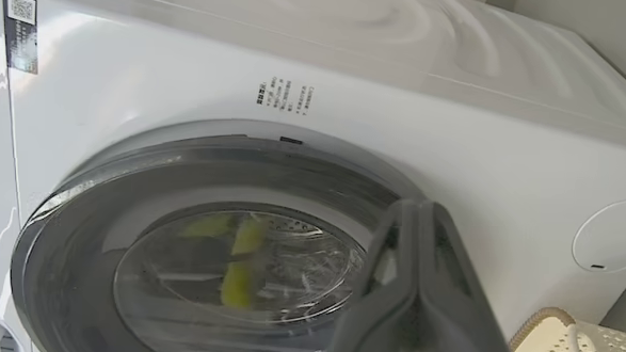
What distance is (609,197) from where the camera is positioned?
501 millimetres

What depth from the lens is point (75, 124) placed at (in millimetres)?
471

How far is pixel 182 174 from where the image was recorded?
17.46 inches

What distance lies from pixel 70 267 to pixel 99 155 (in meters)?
0.124

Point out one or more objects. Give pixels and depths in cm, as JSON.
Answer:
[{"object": "machine", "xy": [358, 69], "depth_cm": 44.1}]

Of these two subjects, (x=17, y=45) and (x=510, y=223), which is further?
(x=510, y=223)

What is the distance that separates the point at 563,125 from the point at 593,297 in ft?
0.848

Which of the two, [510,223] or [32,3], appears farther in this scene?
[510,223]

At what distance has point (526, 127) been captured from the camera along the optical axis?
453 millimetres

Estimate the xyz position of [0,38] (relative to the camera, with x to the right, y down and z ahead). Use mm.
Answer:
(-234, -104, 423)

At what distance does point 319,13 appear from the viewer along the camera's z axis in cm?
51.6

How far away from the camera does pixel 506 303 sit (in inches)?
23.78

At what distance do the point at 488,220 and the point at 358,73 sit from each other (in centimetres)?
21.6

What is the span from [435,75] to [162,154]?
0.245 m

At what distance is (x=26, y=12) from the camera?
409mm

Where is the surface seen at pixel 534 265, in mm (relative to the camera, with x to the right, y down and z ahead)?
(249, 102, 567)

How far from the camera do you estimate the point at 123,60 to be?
43.4cm
